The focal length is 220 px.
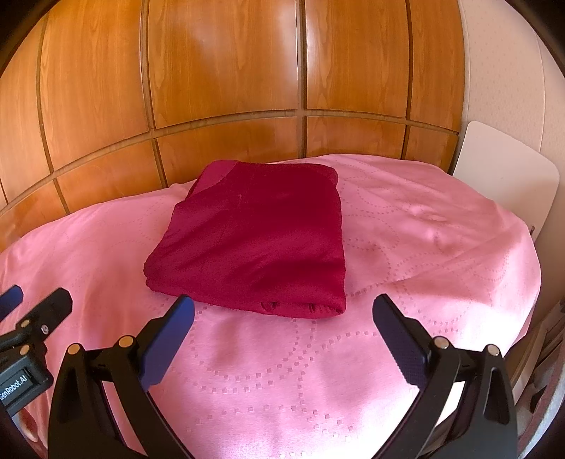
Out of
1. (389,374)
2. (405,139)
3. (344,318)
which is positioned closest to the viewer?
(389,374)

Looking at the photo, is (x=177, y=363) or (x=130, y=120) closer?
(x=177, y=363)

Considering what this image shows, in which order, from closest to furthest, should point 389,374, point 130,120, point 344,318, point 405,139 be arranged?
point 389,374, point 344,318, point 130,120, point 405,139

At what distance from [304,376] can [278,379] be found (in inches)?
0.85

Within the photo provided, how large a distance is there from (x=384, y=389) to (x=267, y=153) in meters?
0.544

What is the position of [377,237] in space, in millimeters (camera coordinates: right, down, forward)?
(137, -3, 290)

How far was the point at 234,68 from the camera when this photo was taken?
392 millimetres

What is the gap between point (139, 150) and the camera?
0.438 m

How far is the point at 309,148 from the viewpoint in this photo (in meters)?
0.552

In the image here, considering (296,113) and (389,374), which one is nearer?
(389,374)

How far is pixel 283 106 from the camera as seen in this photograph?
47.2 centimetres

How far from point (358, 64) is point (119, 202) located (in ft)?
2.359

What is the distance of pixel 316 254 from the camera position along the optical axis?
213 millimetres

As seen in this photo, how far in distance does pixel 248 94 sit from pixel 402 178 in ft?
1.383

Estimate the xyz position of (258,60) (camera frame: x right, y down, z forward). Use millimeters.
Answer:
(-55, -435, 392)

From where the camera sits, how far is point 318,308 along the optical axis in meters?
0.188

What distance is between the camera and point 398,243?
278mm

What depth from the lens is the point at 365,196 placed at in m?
0.377

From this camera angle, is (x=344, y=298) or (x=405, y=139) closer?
(x=344, y=298)

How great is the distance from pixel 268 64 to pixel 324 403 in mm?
623

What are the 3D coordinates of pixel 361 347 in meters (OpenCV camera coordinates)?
(0.073, 0.098, 0.169)

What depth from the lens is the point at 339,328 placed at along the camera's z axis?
187 millimetres

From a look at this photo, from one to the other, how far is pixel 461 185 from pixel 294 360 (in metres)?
0.613
